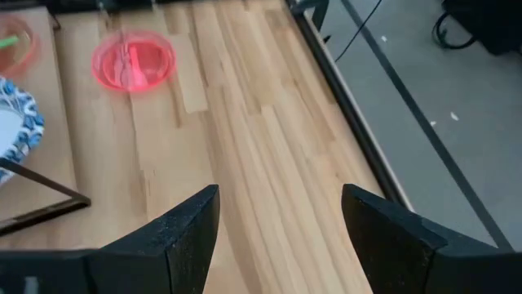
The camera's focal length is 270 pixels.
fingertips to the blue-and-white plate at (x=20, y=117), forward component along the approach axis only? Reply in plain English.
To be level with the blue-and-white plate at (x=20, y=117), the gripper must still advance 24.7 cm.

The blue-and-white plate at (x=20, y=117), left of the hand or right of it? Reply in plain English.
Horizontally, the blue-and-white plate at (x=20, y=117) is offset from the gripper to the left.

